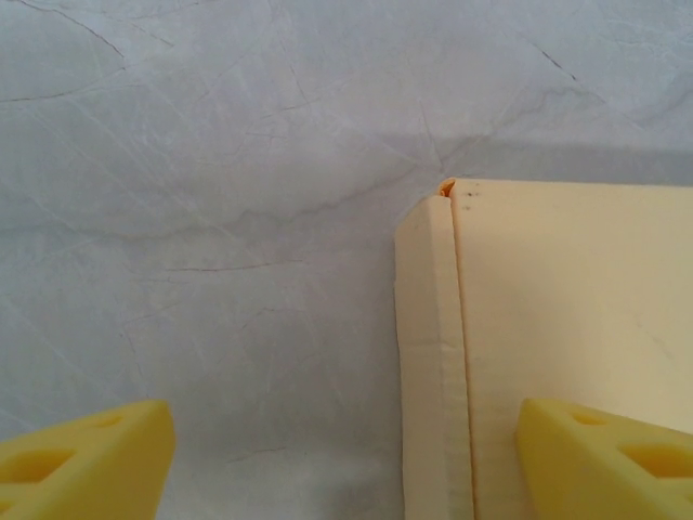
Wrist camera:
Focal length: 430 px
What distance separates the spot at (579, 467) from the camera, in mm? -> Its depth is about 70 millimetres.
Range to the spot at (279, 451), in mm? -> The camera is 126 millimetres from the spot at (279, 451).
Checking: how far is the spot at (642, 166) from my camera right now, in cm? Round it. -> I'd estimate 16 centimetres.
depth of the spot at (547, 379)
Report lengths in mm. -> Roughly 99 millimetres from the viewpoint.
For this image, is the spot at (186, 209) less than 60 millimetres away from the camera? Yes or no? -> no
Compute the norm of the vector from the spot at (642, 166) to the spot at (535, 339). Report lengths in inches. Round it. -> Roughly 4 inches.
